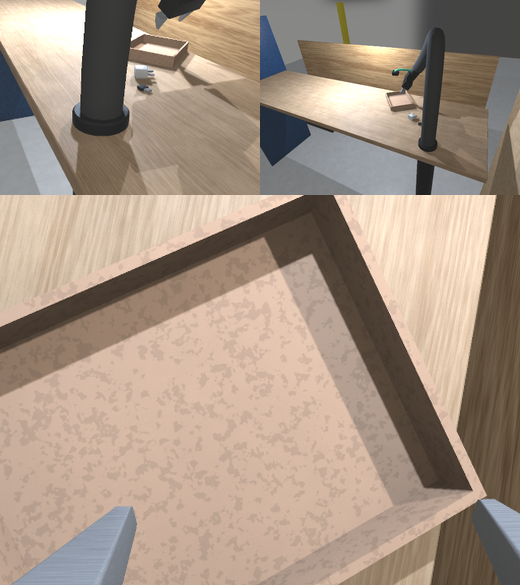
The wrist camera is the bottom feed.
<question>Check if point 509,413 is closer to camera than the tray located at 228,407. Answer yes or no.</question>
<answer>no</answer>
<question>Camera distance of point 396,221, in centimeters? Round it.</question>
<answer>21 cm</answer>
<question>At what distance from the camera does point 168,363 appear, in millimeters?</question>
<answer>190 mm</answer>
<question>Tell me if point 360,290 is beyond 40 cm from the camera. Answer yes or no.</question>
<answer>no</answer>
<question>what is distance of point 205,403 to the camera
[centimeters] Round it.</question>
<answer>19 cm</answer>
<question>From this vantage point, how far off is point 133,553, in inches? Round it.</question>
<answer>7 in</answer>
